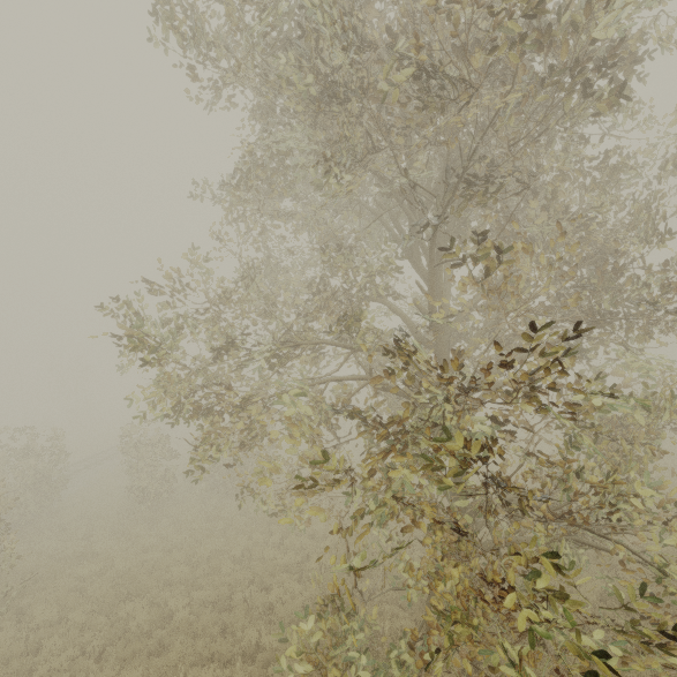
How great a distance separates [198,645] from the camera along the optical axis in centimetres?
838

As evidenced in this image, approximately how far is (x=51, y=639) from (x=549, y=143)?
1534cm

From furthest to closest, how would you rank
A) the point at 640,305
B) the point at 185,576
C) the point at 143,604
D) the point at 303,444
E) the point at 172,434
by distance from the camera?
the point at 172,434
the point at 303,444
the point at 185,576
the point at 143,604
the point at 640,305

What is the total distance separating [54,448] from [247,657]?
541 inches

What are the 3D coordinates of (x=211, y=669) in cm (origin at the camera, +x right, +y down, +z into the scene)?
(-256, 672, 760)

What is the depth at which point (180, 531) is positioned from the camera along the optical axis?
48.6 ft

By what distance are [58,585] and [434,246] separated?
14779 millimetres

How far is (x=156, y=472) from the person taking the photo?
17004 millimetres

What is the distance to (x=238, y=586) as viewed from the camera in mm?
10619

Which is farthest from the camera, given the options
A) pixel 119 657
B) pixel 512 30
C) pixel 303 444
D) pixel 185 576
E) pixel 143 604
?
pixel 303 444

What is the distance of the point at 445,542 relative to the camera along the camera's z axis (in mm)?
3581

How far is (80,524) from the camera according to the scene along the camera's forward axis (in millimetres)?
16255

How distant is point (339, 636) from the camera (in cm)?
546

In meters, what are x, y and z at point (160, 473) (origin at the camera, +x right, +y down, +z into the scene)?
(-7.96, 6.07, 16.90)

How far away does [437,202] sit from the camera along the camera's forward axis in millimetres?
4533

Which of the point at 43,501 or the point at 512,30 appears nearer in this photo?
the point at 512,30

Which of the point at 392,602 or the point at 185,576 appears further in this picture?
the point at 185,576

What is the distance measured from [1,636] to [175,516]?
23.7 ft

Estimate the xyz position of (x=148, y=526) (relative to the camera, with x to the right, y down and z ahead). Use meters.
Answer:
(-7.99, 7.93, 15.86)

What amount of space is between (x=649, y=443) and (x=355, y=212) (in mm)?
6971

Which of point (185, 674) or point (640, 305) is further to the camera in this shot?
point (185, 674)

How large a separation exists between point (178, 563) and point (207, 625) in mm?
3826

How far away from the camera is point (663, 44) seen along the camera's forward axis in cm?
475
